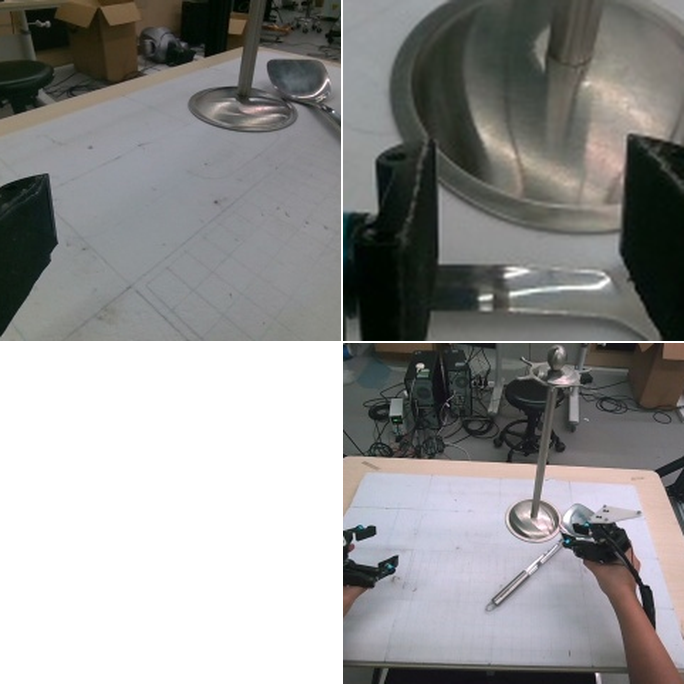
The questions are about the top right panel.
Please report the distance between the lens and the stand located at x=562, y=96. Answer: Approximately 245 mm.
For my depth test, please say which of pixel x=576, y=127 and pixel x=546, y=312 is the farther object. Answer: Pixel x=576, y=127.
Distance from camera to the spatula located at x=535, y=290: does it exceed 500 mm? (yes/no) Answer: No.
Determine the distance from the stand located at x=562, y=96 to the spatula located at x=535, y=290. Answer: Approximately 88 mm.
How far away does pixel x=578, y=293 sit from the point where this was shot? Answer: Approximately 197 mm.
